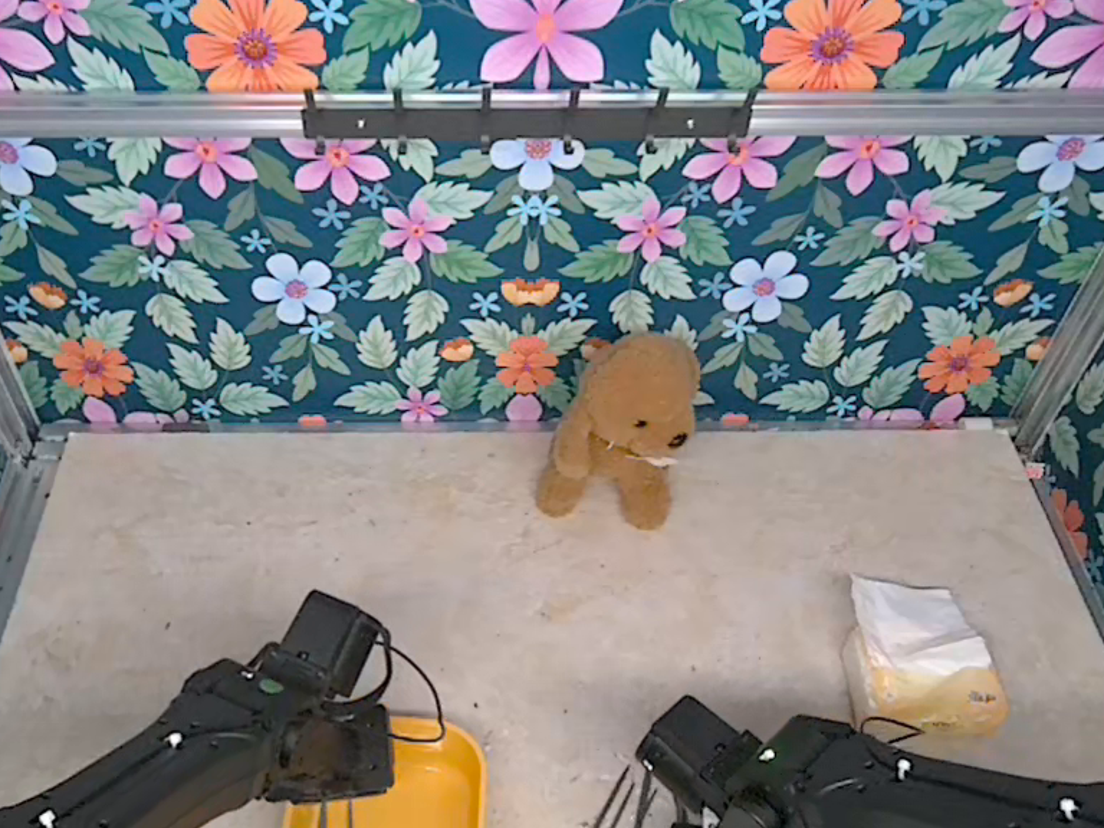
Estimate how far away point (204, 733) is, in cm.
59.7
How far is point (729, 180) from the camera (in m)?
1.03
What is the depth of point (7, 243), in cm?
107.4
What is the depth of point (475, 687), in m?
1.01
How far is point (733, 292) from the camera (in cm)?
112.6
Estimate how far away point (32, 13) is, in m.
0.89
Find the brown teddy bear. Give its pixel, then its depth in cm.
(628, 421), 101.8 cm
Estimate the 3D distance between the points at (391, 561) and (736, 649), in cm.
36.5
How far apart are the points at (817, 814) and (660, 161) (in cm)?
65.3
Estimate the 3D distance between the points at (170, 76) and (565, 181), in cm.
37.7
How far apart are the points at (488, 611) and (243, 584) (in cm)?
25.8
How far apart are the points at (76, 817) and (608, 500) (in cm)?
75.2
